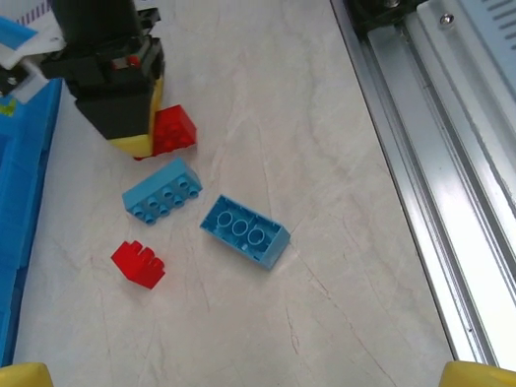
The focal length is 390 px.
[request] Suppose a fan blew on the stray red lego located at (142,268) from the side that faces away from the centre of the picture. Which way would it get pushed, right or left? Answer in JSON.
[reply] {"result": "right"}
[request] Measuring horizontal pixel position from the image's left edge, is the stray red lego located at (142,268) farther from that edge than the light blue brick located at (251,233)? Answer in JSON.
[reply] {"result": "no"}
